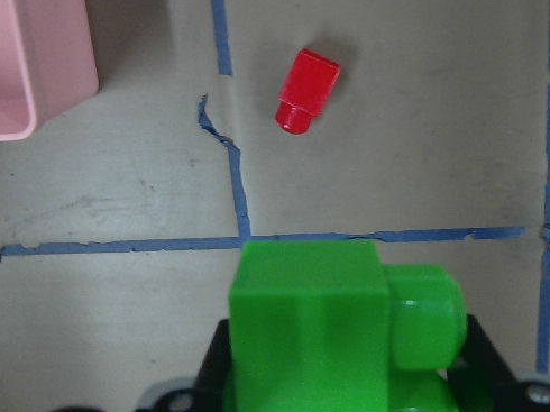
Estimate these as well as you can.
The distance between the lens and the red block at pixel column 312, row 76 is 13.9 inches.
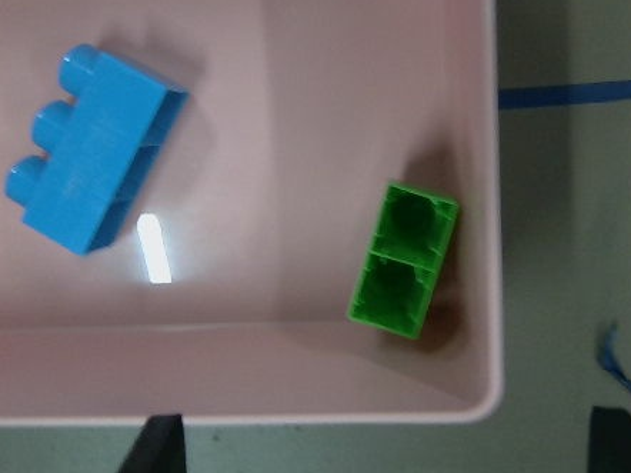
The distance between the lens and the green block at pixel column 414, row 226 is 12.4 inches.
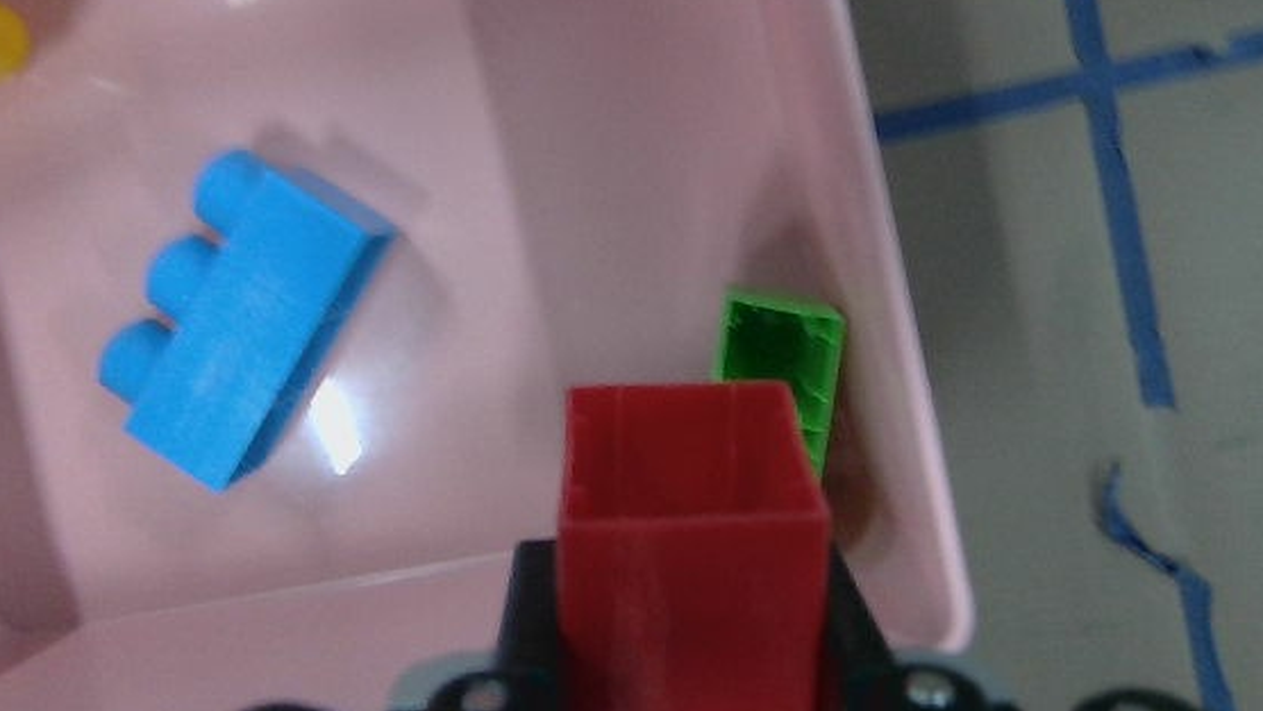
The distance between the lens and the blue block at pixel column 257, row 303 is 12.6 inches.
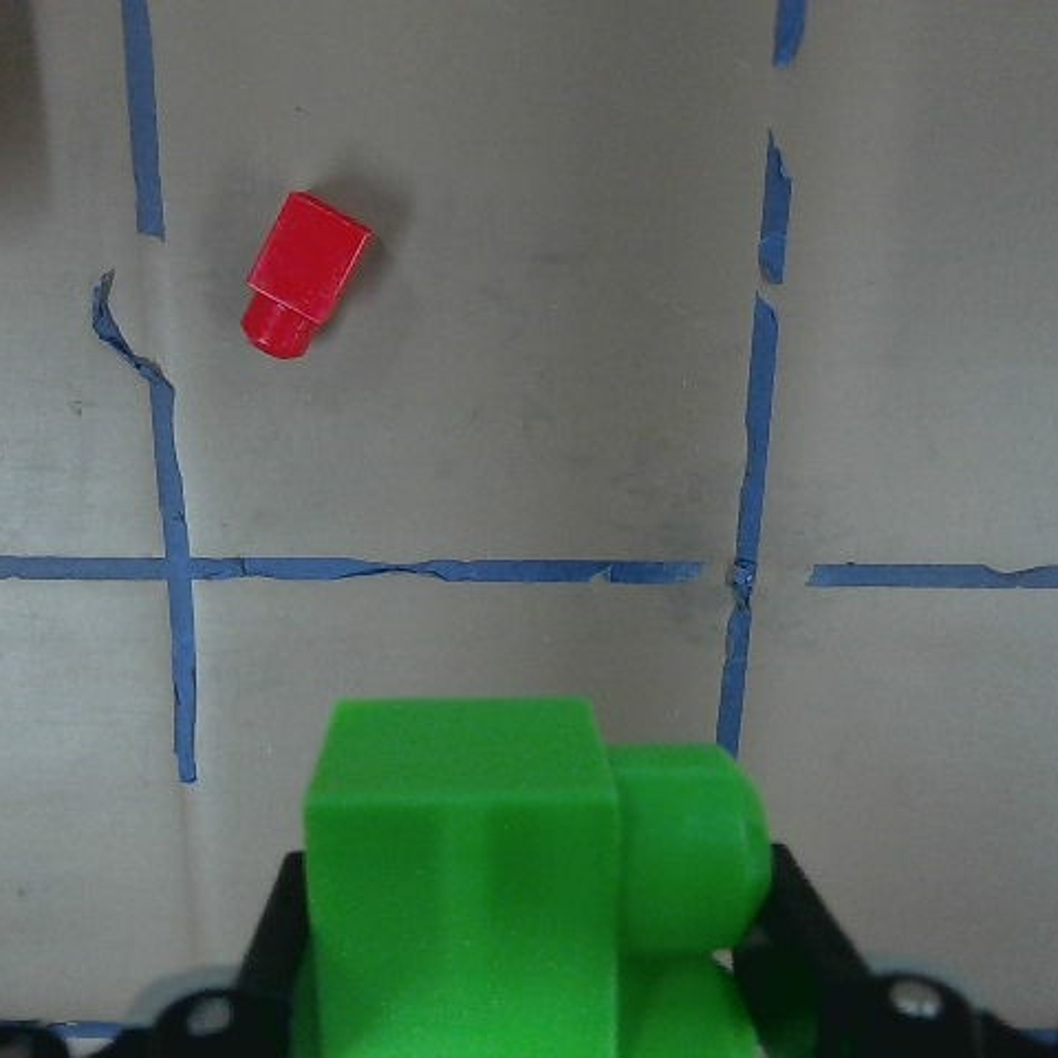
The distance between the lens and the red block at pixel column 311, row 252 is 14.3 inches.
